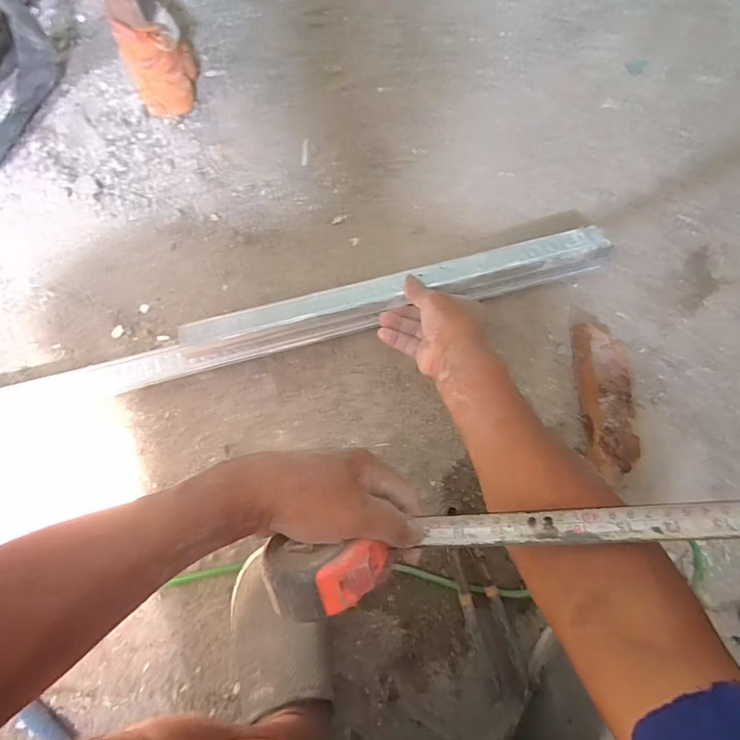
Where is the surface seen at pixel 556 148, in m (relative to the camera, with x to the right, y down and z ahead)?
(0.247, -0.293, 0.594)

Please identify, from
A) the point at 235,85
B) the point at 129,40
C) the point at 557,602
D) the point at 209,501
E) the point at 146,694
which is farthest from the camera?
the point at 235,85

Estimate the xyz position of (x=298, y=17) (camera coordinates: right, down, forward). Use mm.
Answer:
(-86, -424, 539)

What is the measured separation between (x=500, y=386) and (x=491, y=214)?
0.288 m

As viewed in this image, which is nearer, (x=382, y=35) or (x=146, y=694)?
(x=146, y=694)

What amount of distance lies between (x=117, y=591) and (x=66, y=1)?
636 mm

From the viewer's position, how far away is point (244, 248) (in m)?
0.523

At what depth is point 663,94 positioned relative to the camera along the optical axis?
0.620 metres

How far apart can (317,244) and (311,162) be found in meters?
0.098

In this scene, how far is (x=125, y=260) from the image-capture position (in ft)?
1.646

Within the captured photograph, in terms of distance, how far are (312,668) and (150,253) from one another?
46.9cm

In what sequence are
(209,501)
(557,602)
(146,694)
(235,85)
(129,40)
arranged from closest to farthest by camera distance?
(209,501), (557,602), (129,40), (146,694), (235,85)

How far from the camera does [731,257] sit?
0.612 metres

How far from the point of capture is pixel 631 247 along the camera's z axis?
59.7 cm

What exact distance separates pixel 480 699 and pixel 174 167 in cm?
70.6

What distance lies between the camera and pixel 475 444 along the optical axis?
1.235ft

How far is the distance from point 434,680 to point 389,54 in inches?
29.62

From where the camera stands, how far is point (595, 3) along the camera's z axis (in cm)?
60.9

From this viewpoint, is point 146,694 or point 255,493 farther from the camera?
point 146,694

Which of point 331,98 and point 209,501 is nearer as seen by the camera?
point 209,501

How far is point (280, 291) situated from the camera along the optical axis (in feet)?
1.728

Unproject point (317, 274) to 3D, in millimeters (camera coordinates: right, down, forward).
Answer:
(-62, -114, 532)

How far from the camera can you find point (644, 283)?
23.32 inches
